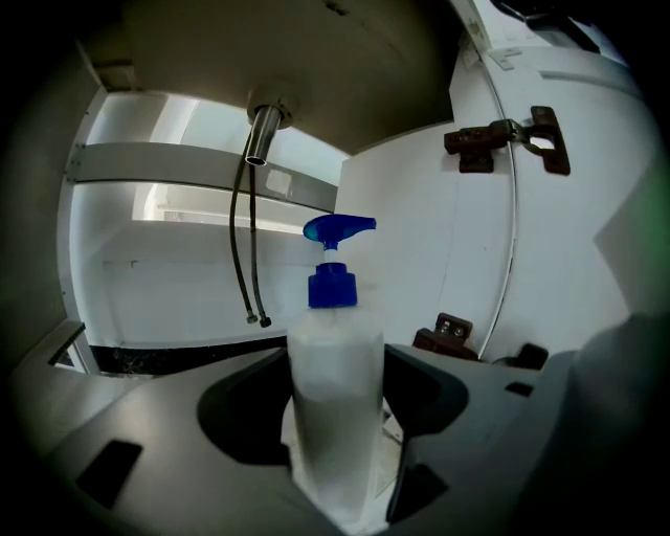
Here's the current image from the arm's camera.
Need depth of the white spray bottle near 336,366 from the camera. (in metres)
0.06 metres.
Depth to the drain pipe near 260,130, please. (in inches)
7 inches.
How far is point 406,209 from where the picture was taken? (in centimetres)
15 centimetres.
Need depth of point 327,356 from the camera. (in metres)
0.06 metres.
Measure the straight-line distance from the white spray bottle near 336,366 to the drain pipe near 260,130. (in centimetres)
28 centimetres.
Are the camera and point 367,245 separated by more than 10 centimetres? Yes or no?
Yes.
